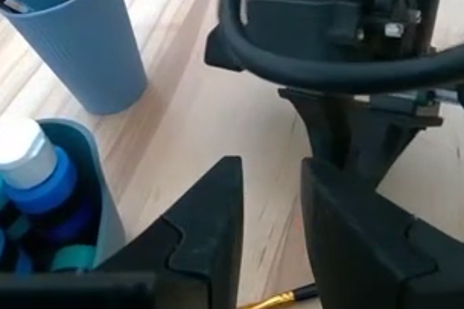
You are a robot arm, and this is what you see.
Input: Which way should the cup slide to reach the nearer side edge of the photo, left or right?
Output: left
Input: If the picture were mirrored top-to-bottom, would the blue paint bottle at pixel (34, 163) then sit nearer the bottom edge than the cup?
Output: no
